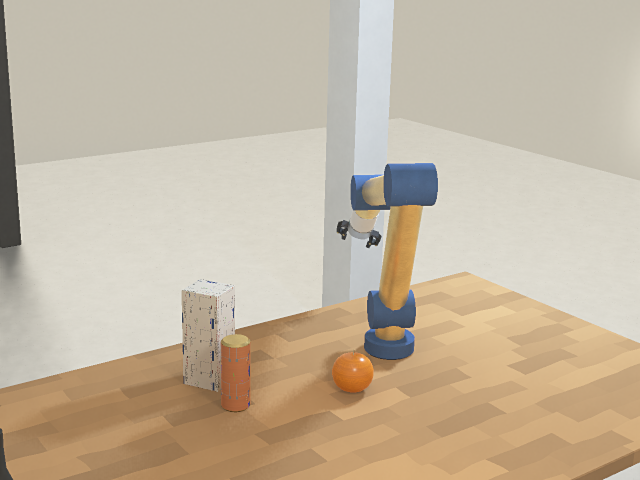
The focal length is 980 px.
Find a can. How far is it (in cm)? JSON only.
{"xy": [235, 373], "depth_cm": 174.9}
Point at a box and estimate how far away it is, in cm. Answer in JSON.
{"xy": [206, 331], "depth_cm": 182.3}
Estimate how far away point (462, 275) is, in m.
2.495
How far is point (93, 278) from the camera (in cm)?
430.1
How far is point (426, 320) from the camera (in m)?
2.208
